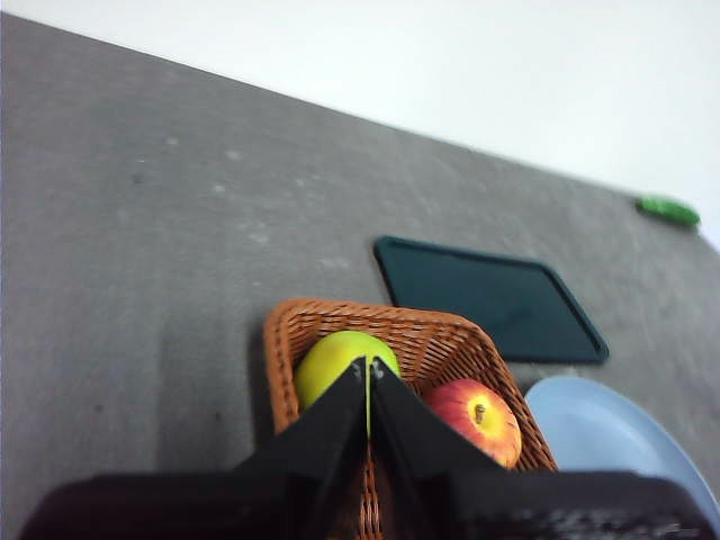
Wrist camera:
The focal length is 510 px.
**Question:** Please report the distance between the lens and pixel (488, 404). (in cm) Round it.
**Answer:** Its depth is about 35 centimeters.

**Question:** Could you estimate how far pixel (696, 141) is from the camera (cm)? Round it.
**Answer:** Estimated at 100 centimeters.

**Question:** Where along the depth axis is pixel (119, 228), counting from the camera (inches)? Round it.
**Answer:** I'd say 17 inches.

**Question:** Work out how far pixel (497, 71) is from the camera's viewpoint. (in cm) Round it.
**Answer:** It's about 81 centimeters away.

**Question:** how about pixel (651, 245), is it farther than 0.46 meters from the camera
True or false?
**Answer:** True

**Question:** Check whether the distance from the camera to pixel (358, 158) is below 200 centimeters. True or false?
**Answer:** True

